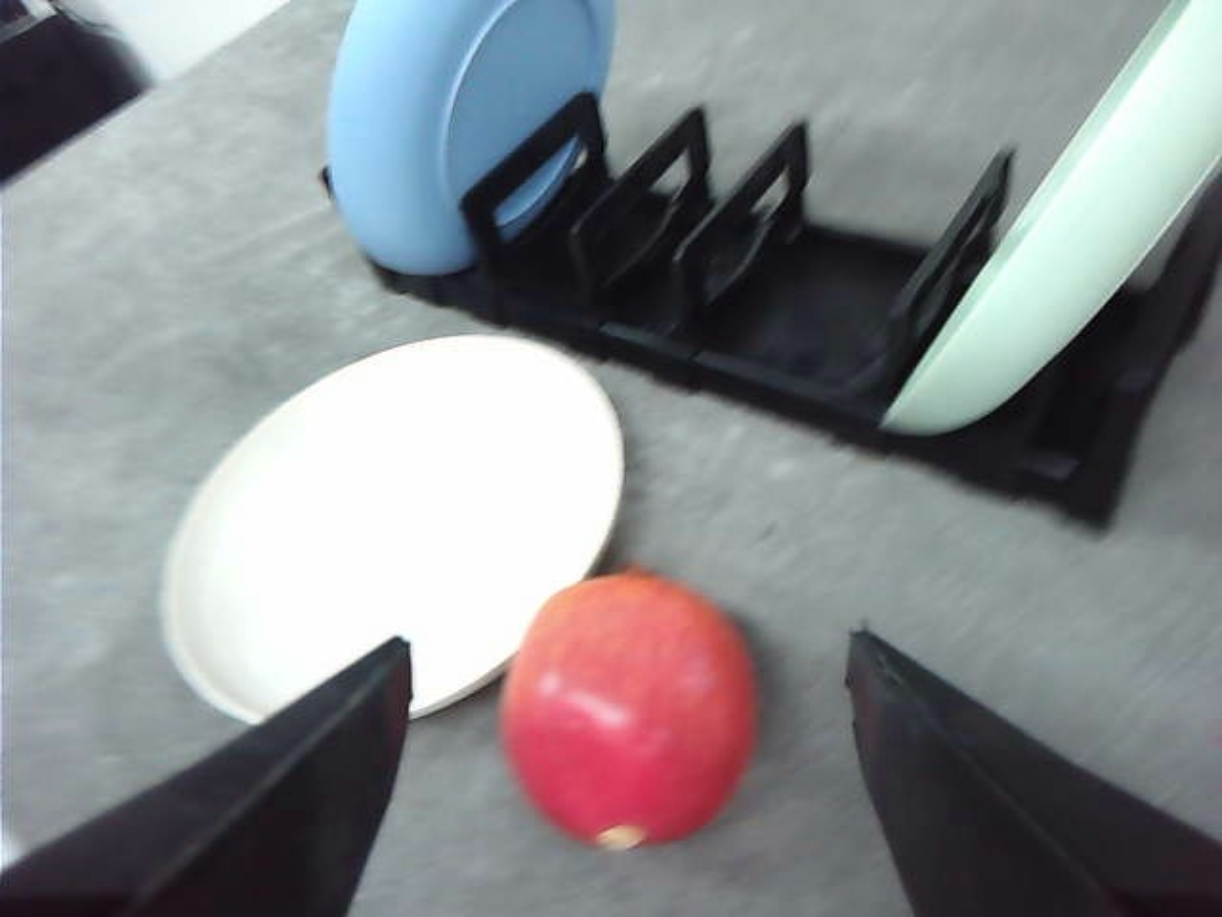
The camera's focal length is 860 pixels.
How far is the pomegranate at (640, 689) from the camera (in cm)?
24.6
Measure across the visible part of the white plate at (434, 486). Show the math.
Real span: about 20.0 cm
Edges: (218, 708), (567, 358)
Apparent span = sqrt((567 - 218)^2 + (708 - 358)^2) = 494 px
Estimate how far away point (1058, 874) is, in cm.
7.4
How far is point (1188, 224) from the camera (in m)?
0.294
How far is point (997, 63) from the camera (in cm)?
51.6
